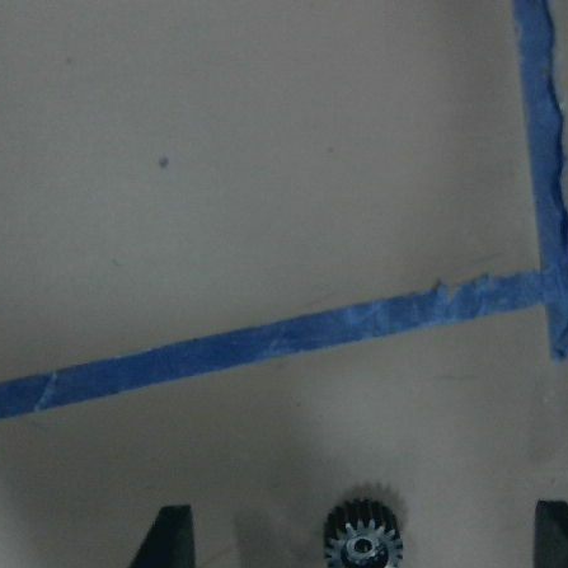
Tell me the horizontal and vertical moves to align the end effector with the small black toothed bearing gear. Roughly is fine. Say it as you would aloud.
right: zero centimetres, down: one centimetre
